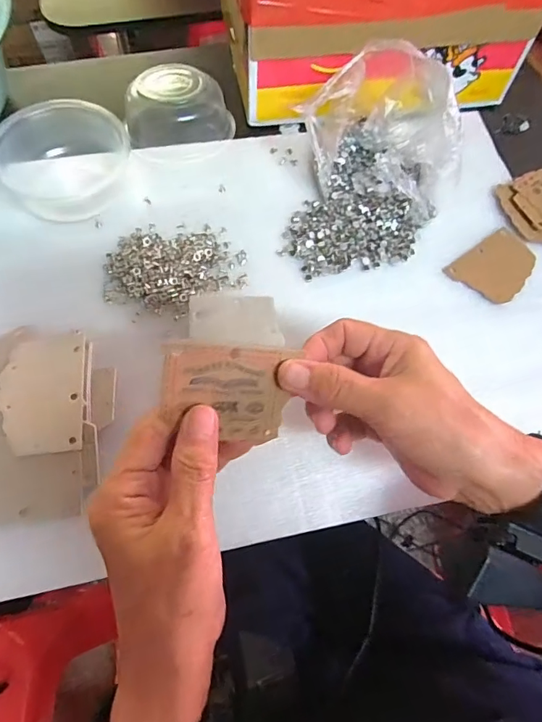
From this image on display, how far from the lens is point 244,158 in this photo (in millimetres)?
440

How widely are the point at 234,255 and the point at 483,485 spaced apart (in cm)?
26.3

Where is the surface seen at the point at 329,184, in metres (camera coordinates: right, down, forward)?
(0.054, -0.163, 0.416)

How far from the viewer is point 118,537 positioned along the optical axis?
21.1 cm

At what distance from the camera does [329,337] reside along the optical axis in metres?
0.270

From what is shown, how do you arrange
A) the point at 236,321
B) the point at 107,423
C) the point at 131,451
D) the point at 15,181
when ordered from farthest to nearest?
the point at 15,181
the point at 107,423
the point at 236,321
the point at 131,451

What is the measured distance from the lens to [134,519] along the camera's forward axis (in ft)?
0.699

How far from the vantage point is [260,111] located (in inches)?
18.11

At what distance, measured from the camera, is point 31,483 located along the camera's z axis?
298mm

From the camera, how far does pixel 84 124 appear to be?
1.280ft

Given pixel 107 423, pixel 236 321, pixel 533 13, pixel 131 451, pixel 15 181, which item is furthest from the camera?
pixel 533 13

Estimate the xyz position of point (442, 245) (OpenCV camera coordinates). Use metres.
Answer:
(0.154, -0.103, 0.405)

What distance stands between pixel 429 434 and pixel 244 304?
0.127 metres

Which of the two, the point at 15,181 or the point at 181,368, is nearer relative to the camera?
the point at 181,368

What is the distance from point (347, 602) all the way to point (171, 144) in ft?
1.549

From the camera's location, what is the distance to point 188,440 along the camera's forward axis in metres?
0.225

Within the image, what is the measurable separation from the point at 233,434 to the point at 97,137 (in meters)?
0.308

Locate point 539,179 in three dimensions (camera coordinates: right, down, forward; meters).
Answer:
(0.263, -0.178, 0.444)

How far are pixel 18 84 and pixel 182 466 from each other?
512 millimetres

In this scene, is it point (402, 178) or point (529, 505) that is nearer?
point (529, 505)

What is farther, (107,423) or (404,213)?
(404,213)

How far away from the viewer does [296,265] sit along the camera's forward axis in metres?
0.390

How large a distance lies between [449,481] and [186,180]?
34.6 cm
